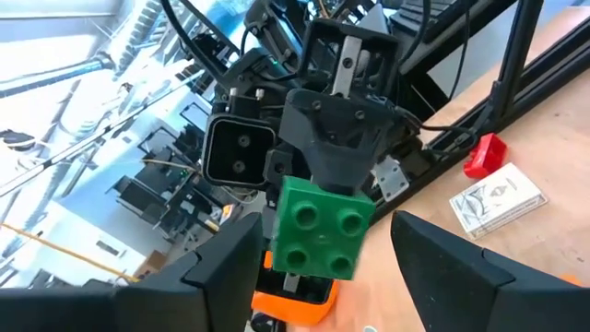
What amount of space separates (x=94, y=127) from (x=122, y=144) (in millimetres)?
467

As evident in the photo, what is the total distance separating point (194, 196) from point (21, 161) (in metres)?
2.31

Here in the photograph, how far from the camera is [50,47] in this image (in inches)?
135.68

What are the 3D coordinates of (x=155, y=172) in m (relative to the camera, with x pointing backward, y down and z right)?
(-4.058, 0.052, -1.936)

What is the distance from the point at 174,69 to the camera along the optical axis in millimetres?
5105

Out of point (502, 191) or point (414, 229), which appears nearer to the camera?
point (414, 229)

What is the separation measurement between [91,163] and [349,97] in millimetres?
5916

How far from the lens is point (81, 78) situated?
4.01m

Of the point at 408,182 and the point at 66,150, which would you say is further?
the point at 66,150

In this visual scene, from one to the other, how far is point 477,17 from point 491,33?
0.155 ft

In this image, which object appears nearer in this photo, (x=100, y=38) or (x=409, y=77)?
(x=409, y=77)

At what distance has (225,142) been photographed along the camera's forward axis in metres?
0.20

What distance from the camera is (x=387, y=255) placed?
0.47 metres

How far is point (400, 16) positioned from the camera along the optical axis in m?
0.92

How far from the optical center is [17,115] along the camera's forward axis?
3.57m

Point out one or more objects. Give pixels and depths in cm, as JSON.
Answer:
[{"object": "brick", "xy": [318, 226], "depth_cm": 10.1}]

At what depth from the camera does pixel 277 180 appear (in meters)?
0.20

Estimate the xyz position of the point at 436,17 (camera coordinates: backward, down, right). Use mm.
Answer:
(-688, -353, 324)
